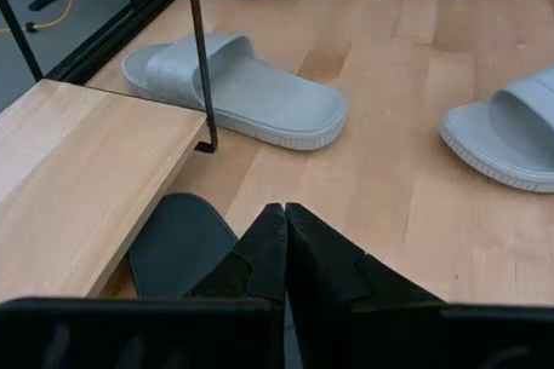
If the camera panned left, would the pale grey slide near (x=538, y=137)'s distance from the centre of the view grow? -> yes
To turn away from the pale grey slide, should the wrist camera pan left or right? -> left
